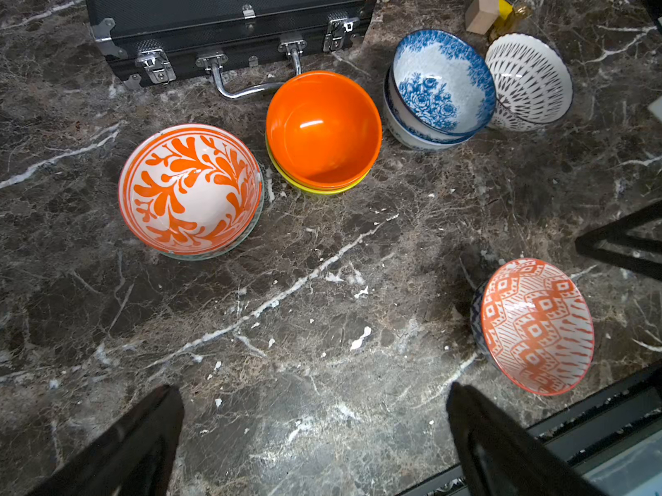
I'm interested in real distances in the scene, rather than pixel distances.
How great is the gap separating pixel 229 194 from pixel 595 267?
0.445 m

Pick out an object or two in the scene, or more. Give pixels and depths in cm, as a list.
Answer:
- grey-green patterned bowl (254, 222): 23.7 cm
- plain orange bowl (324, 128): 29.7 cm
- plain yellow bowl (311, 191): 26.1 cm

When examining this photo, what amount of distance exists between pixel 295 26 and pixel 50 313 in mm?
370

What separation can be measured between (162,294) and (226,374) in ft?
0.319

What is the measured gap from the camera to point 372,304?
0.305 m

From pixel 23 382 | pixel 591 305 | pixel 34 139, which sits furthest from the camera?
pixel 591 305

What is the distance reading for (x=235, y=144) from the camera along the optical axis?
245mm

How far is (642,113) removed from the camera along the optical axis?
43.1cm

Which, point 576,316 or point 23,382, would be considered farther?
point 576,316

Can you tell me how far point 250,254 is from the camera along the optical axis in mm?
291

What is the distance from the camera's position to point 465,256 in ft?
1.103

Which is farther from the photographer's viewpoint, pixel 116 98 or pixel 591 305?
pixel 591 305

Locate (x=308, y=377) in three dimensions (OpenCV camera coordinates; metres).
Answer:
(-0.024, 0.120, 0.279)

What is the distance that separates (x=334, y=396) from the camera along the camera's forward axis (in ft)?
0.920

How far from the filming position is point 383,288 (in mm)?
311

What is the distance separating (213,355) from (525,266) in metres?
0.319

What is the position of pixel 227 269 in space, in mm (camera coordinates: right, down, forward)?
(-109, 21, 284)

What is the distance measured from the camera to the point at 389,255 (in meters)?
0.319
